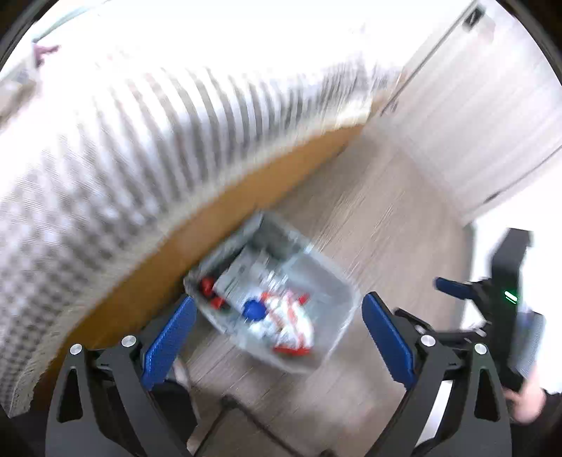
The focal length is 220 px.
Question: I need to know which of the grey-and-white patterned cover located at [123, 148] and the grey sheet located at [242, 271] is farther from the camera.
Answer: grey sheet

Question: Calculate the distance from the blue cap located at [255, 310] to the grey plastic bin located at [337, 285]. (in centimeters) Just the number.
Answer: 20.1

Question: How far is the grey plastic bin located at [337, 285] from me, looking through this camera, in centimeters? Just the number.
Answer: 45.1

Question: How far back from the lens is the spot at pixel [298, 380], in centimeters? Just the number.
Answer: 50.2

Question: distance from camera to the blue cap located at [255, 310], in centimeters? Just the number.
Answer: 49.3

Question: Work out whether the spot at pixel [217, 66] or the spot at pixel [265, 422] is the more distant one.
Answer: spot at pixel [265, 422]

Question: Relative to the camera, is the spot at pixel [279, 319] farther off than the spot at pixel [420, 198]? (Y/N)
Answer: N.

Question: Camera distance of the red-and-white wrapper located at [292, 323], in centimeters? Just the number.
Answer: 50.0

